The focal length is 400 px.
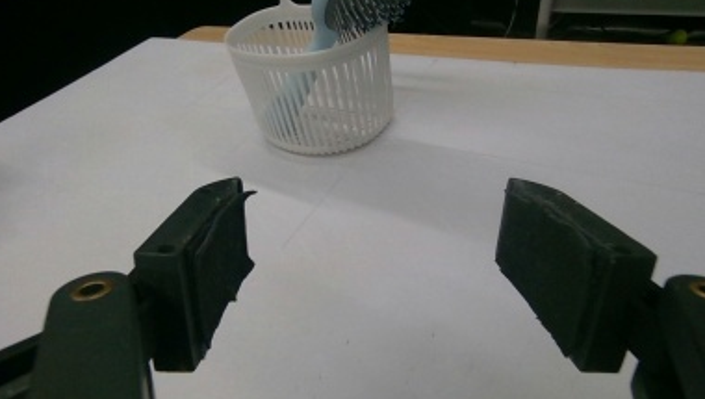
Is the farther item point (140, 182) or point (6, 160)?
point (6, 160)

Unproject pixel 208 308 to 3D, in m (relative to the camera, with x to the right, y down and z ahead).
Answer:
(-0.027, 0.021, 0.076)

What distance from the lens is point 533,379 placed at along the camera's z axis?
7.42 inches

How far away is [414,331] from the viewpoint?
215 millimetres

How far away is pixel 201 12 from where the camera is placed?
1403mm

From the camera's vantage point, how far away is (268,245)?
10.93 inches

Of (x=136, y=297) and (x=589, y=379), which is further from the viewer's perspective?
(x=589, y=379)

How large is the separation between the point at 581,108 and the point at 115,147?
0.445 metres

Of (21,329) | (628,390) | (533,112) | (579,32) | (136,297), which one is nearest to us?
(136,297)

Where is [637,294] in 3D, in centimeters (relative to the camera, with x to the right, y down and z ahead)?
(4.9, 1.6, 7.0)

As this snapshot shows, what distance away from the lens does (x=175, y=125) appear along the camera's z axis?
0.430 metres

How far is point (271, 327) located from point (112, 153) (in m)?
0.297

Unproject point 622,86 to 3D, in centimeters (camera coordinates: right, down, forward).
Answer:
(22.8, -9.6, 34.4)

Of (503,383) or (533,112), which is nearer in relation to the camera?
(503,383)

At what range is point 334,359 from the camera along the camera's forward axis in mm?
211

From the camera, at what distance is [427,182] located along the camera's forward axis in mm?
297

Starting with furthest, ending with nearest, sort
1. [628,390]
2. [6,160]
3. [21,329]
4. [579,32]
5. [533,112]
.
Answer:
[579,32], [6,160], [533,112], [21,329], [628,390]

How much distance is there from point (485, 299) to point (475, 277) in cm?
1.5

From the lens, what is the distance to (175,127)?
0.425 meters

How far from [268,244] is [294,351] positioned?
0.275 ft

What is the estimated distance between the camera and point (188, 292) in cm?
7.0

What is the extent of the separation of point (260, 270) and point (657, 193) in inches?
10.04

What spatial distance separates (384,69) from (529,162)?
12.9 cm
